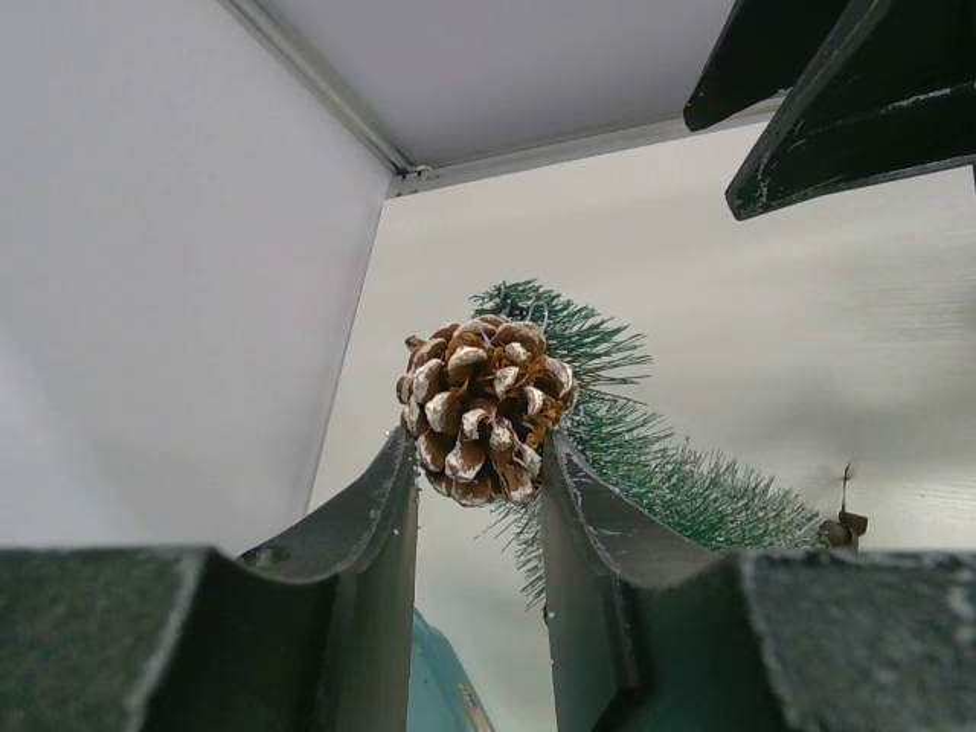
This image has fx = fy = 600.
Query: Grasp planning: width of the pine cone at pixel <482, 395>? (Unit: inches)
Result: 1.6
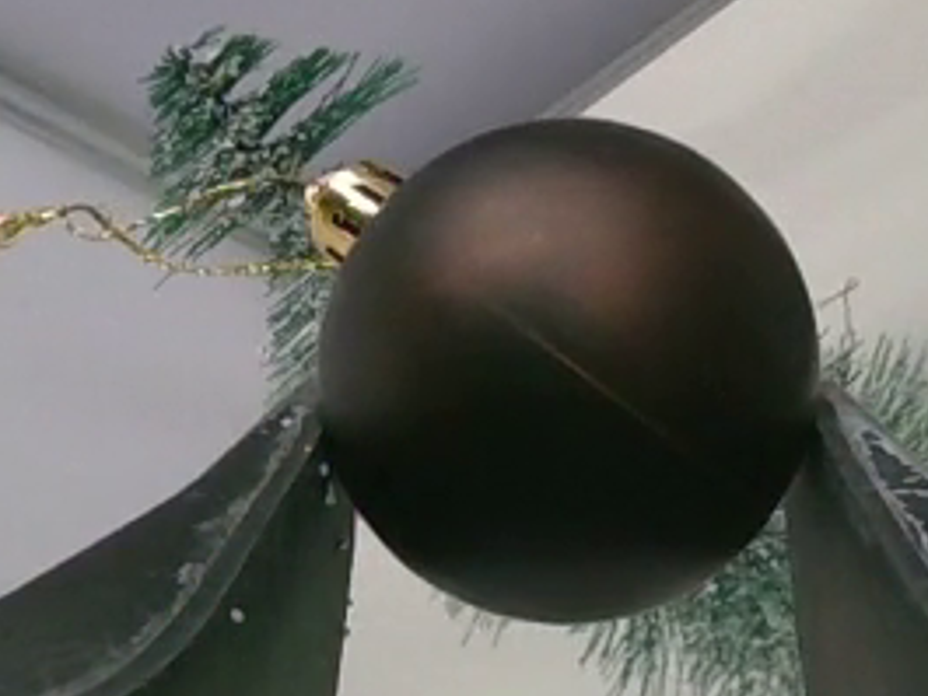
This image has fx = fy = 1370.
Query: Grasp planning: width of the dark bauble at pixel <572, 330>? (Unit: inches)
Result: 1.9
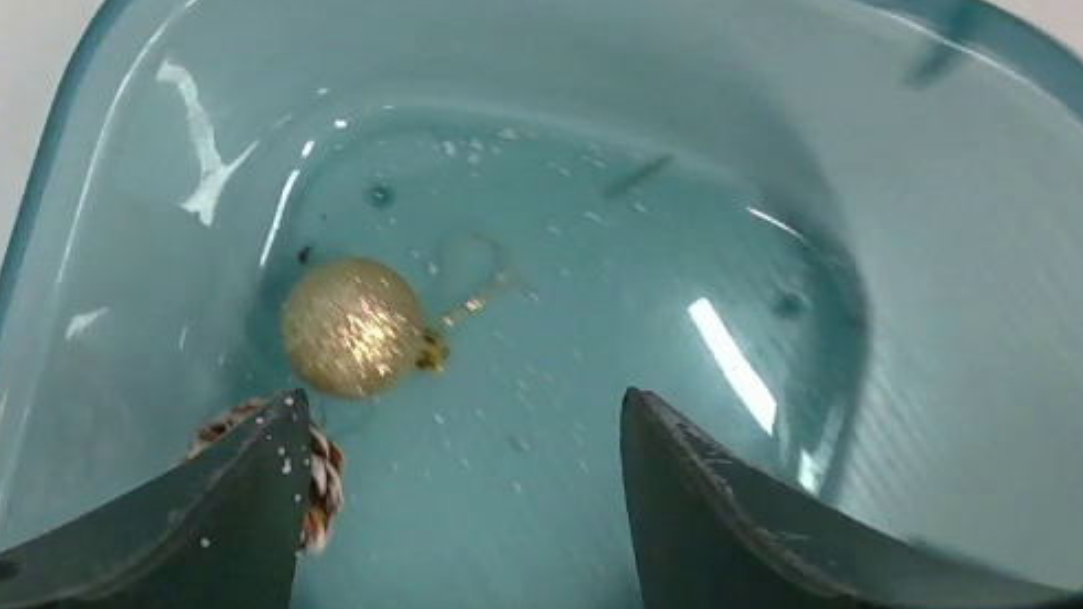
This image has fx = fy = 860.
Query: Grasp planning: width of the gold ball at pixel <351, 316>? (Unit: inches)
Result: 1.4
